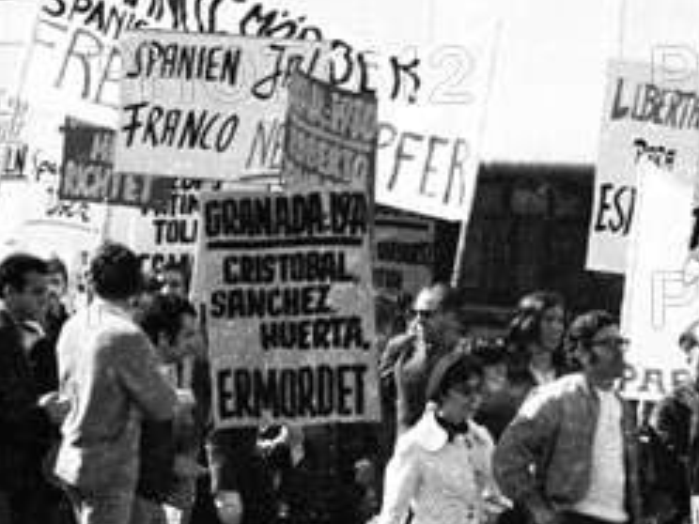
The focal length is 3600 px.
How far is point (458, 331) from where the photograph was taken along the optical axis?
14566 millimetres

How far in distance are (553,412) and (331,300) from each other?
1143 millimetres

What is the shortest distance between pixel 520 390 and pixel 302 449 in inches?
80.0

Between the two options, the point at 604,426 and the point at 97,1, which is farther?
the point at 97,1

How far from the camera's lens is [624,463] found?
13177 mm

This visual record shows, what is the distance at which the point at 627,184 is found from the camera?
20574 mm

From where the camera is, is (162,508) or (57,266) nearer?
(162,508)

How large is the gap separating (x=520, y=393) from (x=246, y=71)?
3162mm

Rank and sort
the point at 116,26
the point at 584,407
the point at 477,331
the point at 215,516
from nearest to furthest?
the point at 584,407
the point at 215,516
the point at 116,26
the point at 477,331

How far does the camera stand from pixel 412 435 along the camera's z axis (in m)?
12.8

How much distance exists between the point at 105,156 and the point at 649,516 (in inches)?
340

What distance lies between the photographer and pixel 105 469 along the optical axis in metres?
13.3

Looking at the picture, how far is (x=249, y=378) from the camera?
45.2ft

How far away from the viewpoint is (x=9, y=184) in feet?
85.5

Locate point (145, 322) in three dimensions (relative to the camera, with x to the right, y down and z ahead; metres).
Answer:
(-0.83, 0.25, 14.58)

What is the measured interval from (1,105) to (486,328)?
1519cm

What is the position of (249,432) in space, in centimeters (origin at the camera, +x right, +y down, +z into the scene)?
(-41, 70, 1473)

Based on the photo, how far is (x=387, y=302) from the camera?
735 inches

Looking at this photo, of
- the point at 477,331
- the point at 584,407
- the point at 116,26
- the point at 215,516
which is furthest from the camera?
the point at 477,331

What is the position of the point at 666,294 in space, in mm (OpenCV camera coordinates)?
(1500, 153, 17043)

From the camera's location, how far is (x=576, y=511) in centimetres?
1304

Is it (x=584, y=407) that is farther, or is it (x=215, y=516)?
(x=215, y=516)

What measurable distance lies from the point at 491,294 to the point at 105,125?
21.4 meters
